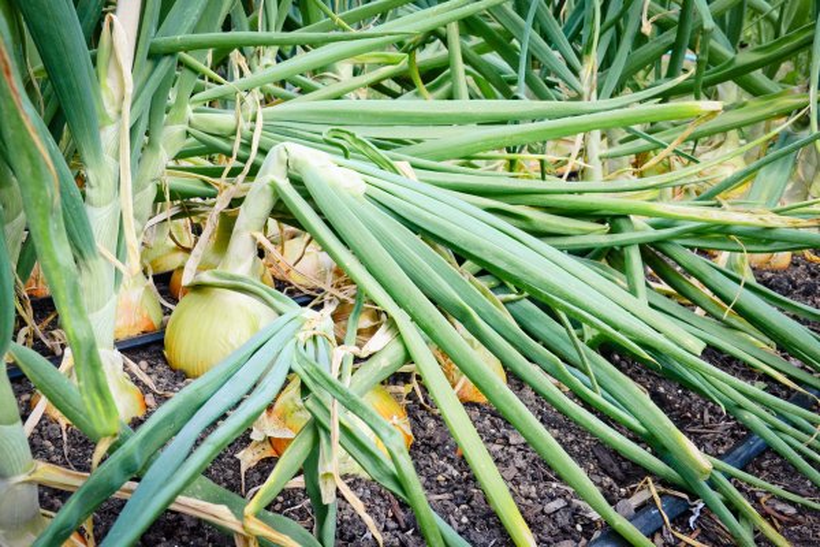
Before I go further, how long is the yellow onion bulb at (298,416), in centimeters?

10.1 centimeters

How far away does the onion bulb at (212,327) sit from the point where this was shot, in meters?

0.908 meters

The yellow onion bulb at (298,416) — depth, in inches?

34.1 inches

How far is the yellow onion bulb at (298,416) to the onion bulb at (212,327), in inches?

3.7 inches

